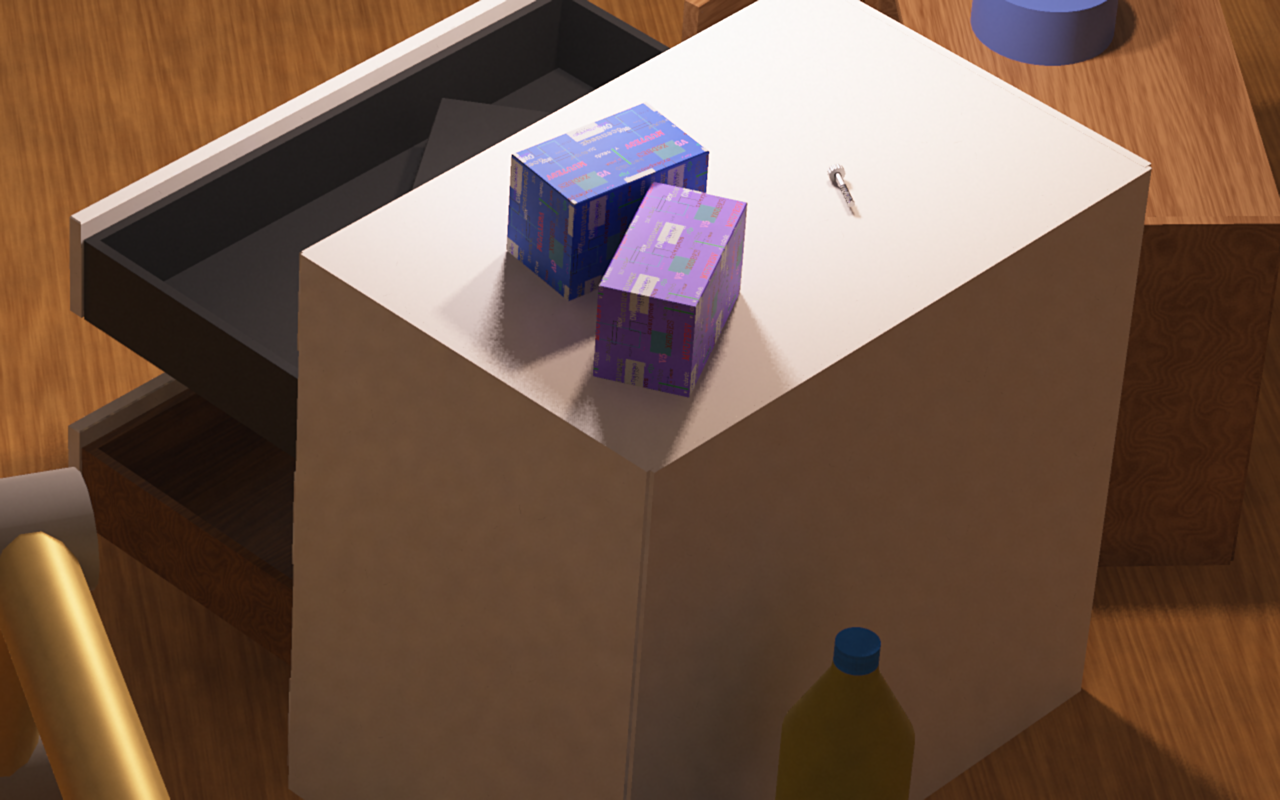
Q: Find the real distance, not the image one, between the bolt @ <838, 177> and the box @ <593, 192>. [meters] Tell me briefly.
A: I'd say 0.2 metres.
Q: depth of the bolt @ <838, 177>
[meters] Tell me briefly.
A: It's about 3.8 metres away.
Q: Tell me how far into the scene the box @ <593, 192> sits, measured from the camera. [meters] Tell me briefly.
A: Estimated at 3.6 metres.
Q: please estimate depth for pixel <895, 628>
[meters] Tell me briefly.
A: Its depth is about 3.9 metres.
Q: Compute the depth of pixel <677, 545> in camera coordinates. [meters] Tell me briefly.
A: The camera is 3.6 metres from pixel <677, 545>.
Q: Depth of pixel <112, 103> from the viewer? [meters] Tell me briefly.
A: Roughly 4.6 metres.
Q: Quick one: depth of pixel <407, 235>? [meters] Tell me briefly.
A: Around 3.7 metres.
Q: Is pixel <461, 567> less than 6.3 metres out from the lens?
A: yes
